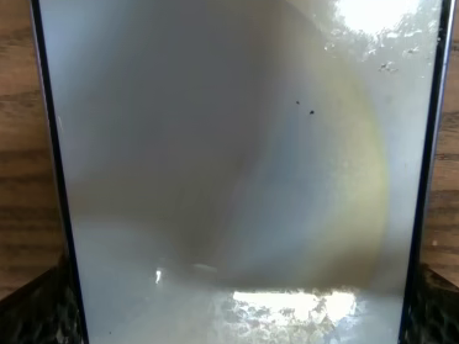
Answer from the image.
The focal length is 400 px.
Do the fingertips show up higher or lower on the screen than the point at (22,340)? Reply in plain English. In the image, the fingertips appear higher than the point at (22,340).
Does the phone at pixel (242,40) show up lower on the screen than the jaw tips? No.
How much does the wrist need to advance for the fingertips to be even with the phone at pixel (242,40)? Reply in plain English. Around 0.005 m forward.
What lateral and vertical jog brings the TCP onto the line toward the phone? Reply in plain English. It needs 0.000 m left and 0.057 m up.
